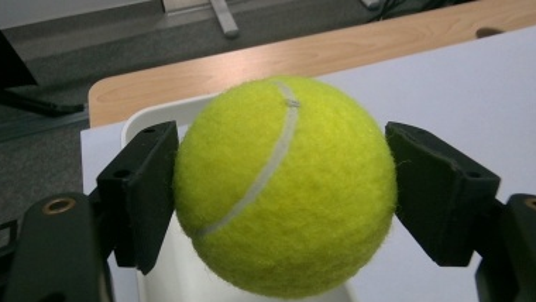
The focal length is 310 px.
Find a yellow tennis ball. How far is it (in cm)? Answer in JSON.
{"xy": [284, 174], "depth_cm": 6.1}
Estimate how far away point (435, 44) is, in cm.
42.8
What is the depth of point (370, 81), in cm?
35.3
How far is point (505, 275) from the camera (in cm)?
6.6
